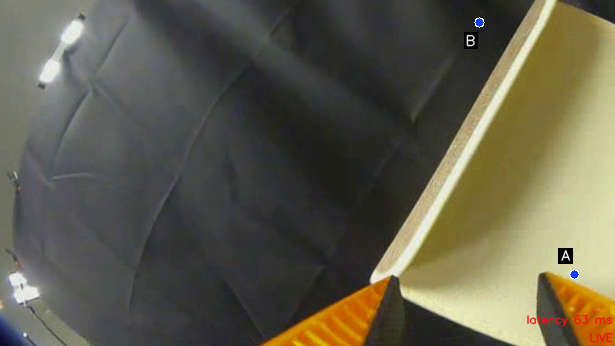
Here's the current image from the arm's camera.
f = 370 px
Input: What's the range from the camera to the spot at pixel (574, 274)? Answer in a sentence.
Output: From where the picture was taken, the spot at pixel (574, 274) is about 15.7 cm away.
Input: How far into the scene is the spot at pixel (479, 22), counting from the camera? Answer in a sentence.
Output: The camera is separated from the spot at pixel (479, 22) by 68.8 cm.
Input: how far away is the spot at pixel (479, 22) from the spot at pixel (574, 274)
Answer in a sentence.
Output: The Euclidean distance from the spot at pixel (574, 274) to the spot at pixel (479, 22) measures 73.8 cm.
